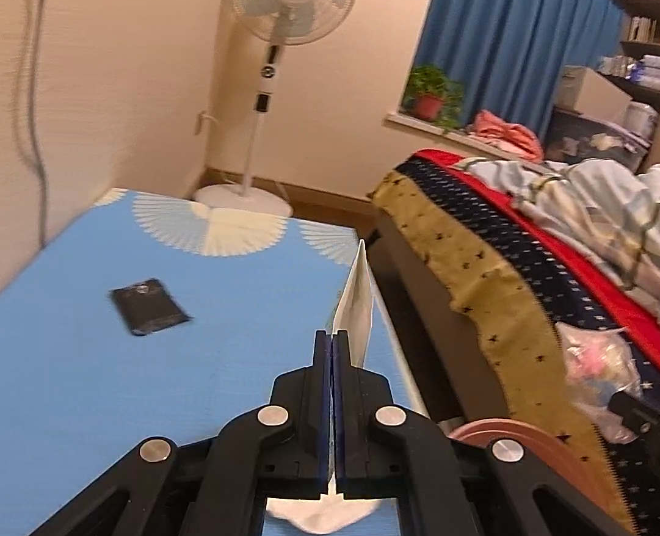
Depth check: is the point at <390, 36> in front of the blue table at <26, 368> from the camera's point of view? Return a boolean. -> False
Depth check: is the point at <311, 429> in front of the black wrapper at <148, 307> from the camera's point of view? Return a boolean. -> True
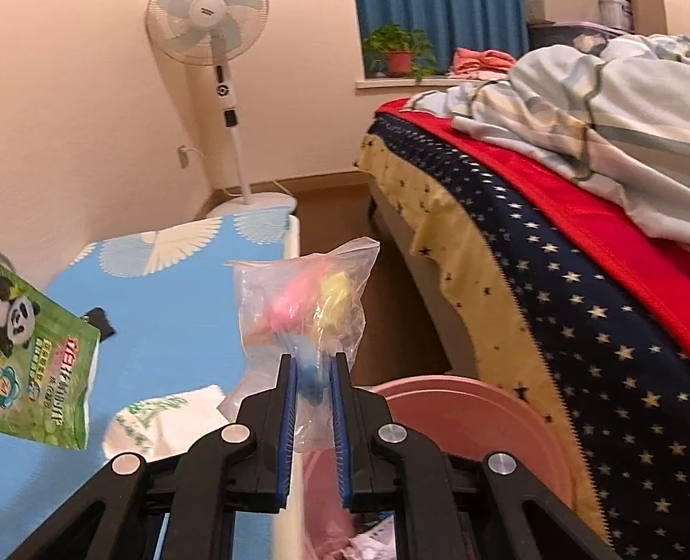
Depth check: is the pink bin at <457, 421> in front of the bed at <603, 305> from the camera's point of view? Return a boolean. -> False
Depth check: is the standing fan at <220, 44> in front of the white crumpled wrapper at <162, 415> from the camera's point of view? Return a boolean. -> False
